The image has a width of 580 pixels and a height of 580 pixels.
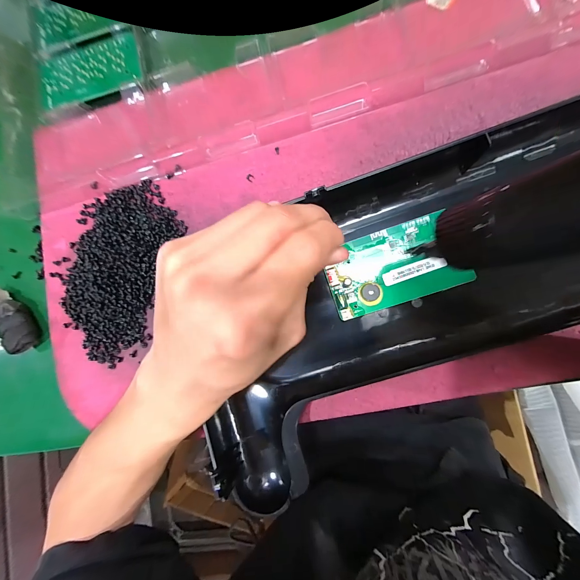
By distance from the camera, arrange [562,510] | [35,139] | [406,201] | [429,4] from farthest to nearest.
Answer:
1. [562,510]
2. [35,139]
3. [429,4]
4. [406,201]

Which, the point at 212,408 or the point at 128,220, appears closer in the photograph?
the point at 212,408

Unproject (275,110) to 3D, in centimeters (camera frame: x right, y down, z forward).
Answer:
(-1.3, -16.4, 24.4)

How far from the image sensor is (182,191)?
0.251 m

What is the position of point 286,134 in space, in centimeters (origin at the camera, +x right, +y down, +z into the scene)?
(-0.3, -14.0, 24.1)

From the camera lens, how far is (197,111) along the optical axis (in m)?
0.256

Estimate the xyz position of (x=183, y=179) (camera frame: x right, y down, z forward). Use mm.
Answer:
(-100, -103, 251)

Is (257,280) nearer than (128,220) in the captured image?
Yes

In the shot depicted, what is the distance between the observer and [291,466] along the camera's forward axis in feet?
0.653

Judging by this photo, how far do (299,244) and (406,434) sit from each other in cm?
35.3

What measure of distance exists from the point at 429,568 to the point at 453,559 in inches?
0.88

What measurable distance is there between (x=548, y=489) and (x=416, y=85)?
0.689 meters

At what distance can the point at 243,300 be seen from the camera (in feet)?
0.310

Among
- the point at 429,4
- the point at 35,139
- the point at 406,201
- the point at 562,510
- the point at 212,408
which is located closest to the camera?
the point at 212,408

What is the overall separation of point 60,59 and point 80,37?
0.030 meters

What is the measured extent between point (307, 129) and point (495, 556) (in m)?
0.401

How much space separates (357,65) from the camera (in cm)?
24.2

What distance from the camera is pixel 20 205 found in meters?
0.273

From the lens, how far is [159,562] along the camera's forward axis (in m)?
0.212

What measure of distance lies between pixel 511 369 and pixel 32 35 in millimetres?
545

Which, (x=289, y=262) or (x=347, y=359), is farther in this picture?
(x=347, y=359)

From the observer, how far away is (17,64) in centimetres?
27.3

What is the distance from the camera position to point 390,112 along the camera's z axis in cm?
23.3
